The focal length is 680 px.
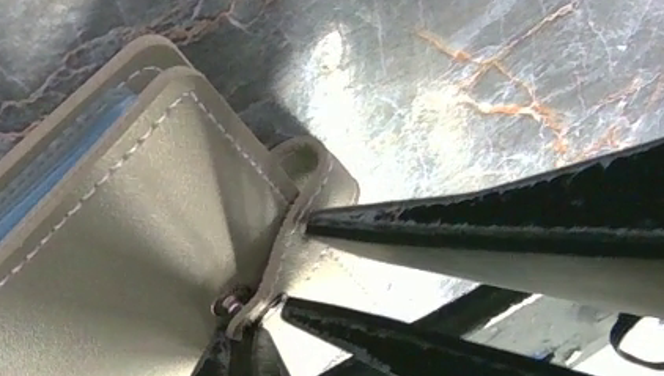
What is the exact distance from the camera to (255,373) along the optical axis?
4.35 inches

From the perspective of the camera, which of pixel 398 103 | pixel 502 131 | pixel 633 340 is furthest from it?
pixel 633 340

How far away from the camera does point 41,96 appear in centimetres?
10.1

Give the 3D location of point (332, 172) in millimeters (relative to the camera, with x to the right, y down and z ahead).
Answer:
(0, -3, 140)

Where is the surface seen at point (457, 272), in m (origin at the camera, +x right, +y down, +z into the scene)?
(0.022, 0.016, 0.127)

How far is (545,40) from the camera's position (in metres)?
0.172

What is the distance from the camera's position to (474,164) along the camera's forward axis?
18.9cm

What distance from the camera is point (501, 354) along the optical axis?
0.095m

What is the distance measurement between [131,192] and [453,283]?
0.148 metres

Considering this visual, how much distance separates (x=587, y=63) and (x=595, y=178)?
10.6cm

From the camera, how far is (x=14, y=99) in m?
0.099

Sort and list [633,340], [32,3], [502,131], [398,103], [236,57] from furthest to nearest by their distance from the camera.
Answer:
[633,340] > [502,131] > [398,103] > [236,57] > [32,3]

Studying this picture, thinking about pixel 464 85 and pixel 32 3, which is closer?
pixel 32 3

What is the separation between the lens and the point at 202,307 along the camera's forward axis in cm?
13.2

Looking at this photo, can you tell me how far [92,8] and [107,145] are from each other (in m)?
0.020

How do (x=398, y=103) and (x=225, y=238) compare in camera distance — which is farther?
(x=398, y=103)

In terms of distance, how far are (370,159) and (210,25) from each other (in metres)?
0.060

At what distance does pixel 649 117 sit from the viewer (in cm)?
23.4

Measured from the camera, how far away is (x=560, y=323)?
316 mm

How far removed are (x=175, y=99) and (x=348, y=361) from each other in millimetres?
154

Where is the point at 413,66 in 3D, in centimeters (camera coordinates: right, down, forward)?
(1.6, -2.5, 14.9)

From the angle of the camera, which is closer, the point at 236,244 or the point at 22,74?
the point at 22,74

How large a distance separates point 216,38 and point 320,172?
35 millimetres
